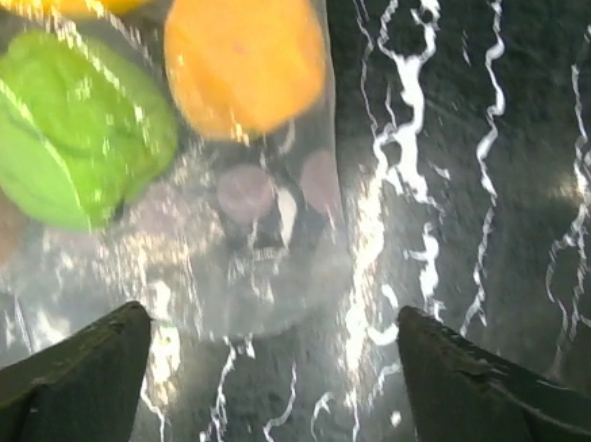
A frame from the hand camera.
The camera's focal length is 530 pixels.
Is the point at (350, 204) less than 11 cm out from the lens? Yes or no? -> No
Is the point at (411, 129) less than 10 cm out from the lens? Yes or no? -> No
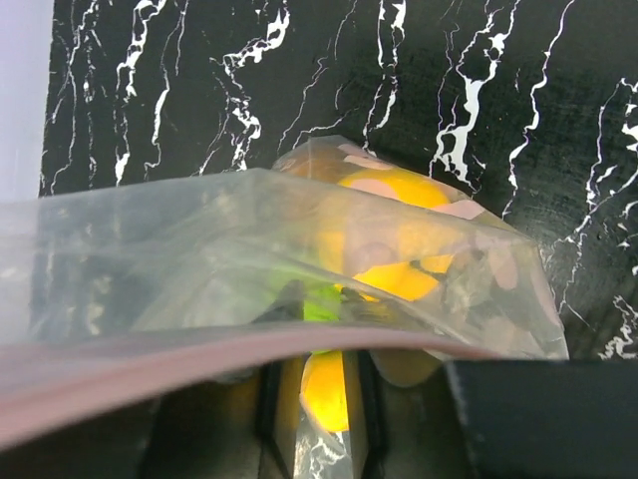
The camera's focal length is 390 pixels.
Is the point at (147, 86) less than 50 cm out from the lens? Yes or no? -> Yes
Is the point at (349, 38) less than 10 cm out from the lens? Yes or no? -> No
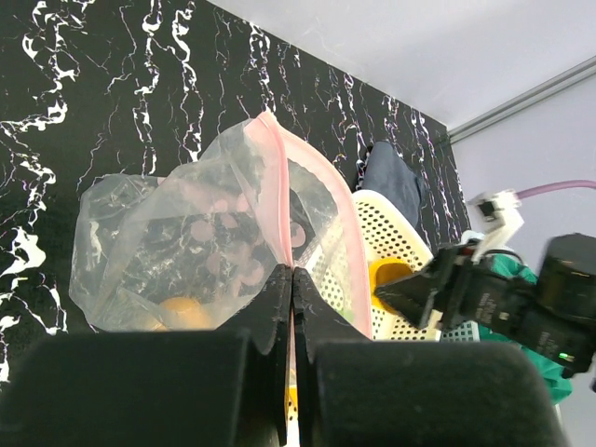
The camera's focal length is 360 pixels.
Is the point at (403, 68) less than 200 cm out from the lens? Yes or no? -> Yes
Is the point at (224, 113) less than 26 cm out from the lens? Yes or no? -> No
